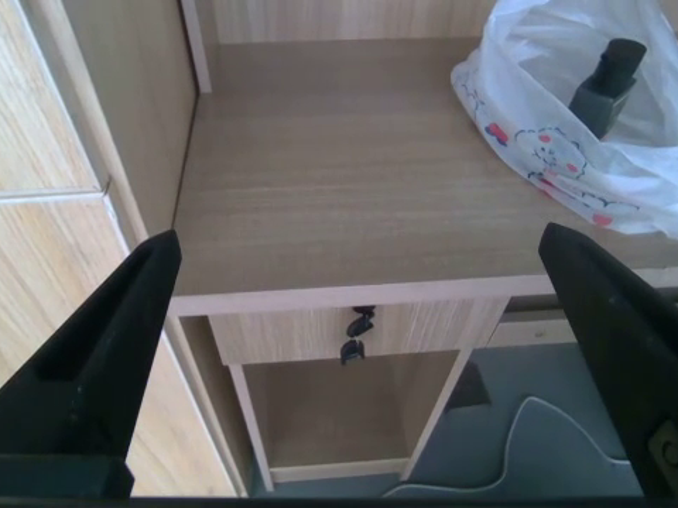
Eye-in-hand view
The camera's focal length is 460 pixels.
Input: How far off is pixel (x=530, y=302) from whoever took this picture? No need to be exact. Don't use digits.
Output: fifty-one centimetres
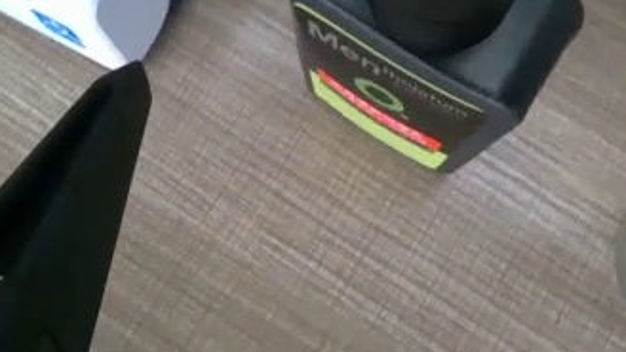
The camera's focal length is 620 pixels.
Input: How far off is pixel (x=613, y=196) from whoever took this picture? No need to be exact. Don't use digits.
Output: twenty-two centimetres
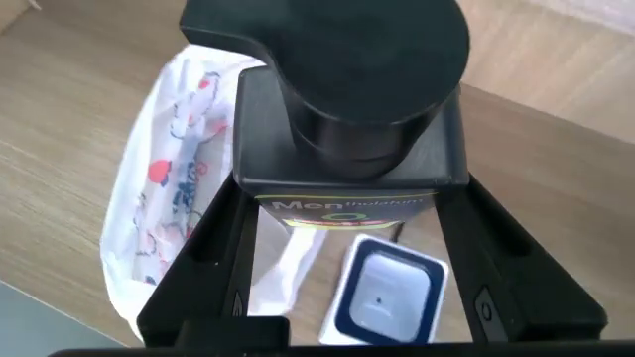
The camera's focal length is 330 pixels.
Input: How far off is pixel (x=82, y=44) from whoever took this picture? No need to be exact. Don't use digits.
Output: forty-eight centimetres
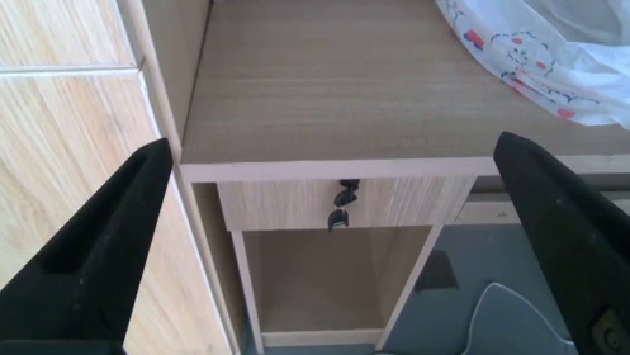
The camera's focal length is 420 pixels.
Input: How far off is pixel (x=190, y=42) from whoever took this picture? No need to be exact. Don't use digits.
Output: forty-eight centimetres
